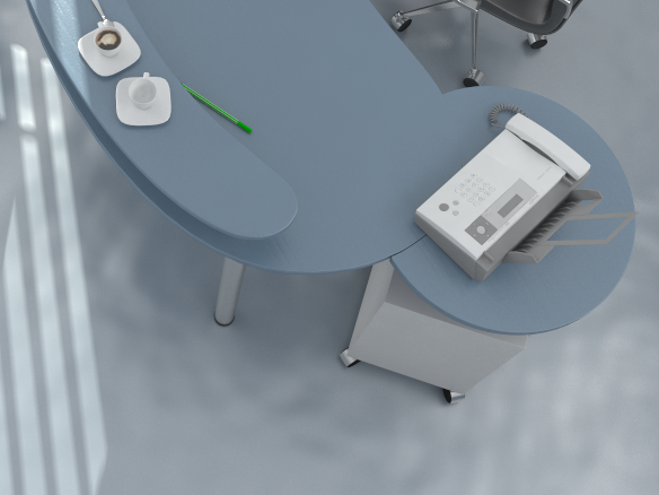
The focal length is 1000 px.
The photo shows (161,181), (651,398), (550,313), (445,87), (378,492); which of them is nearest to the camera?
(161,181)

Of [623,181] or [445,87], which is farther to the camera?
[445,87]

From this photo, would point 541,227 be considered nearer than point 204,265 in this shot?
Yes

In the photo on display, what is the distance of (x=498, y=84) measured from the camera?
338cm

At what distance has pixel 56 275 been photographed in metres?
2.92

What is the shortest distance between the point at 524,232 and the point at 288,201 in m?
0.54

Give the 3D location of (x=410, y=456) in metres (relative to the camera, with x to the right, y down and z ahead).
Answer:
(0.23, 0.60, 2.91)

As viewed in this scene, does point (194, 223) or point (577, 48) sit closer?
point (194, 223)

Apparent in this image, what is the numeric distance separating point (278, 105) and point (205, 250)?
2.55ft

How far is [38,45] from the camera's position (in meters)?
3.17

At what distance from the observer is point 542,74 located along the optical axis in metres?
3.42

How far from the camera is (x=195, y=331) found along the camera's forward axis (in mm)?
2932

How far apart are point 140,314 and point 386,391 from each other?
76 cm

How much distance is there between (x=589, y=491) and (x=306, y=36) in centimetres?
154

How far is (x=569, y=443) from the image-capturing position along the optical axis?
9.82 feet

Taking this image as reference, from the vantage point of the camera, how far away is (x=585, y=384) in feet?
10.0

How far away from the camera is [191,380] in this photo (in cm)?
288

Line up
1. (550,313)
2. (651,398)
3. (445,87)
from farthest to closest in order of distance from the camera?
(445,87) > (651,398) > (550,313)

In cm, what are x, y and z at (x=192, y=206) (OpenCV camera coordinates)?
(-29, -9, 210)

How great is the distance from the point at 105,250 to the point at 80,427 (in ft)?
1.76

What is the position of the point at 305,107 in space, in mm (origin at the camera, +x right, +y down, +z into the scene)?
(-58, -332, 2380)

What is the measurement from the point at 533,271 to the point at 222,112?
2.63 feet

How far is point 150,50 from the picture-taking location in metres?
2.21
